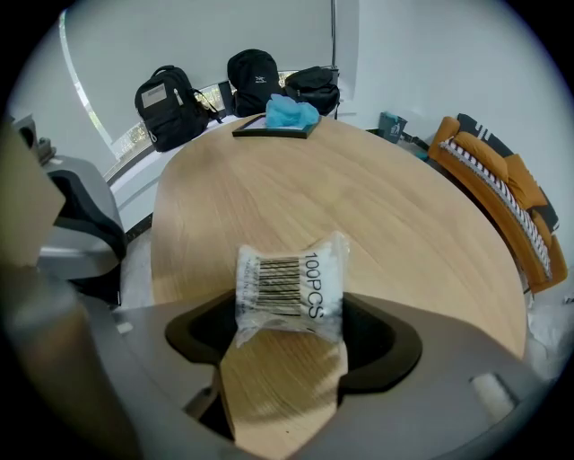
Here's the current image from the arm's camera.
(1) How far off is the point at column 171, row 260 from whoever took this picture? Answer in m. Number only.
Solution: 0.131
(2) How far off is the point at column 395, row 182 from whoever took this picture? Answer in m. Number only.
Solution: 0.171
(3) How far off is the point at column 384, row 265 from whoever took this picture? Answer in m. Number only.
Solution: 0.111
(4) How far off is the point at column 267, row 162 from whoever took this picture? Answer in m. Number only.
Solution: 0.218
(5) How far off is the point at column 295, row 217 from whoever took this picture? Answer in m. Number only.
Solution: 0.149
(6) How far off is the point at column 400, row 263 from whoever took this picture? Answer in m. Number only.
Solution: 0.110
